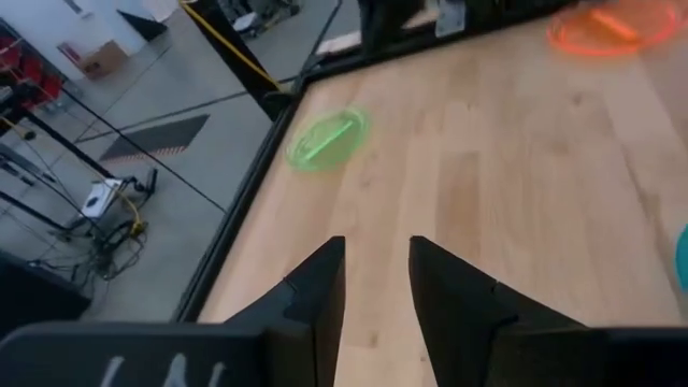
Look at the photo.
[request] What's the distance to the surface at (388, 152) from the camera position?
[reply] The surface at (388, 152) sits about 52 centimeters away.
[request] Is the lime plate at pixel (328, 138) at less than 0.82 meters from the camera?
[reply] Yes
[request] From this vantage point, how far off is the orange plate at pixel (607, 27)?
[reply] I'd say 48 centimeters.
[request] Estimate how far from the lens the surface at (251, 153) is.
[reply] I'd say 248 centimeters.
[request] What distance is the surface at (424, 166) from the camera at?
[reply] Approximately 47 centimeters.
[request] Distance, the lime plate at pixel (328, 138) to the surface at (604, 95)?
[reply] Looks like 39 centimeters.
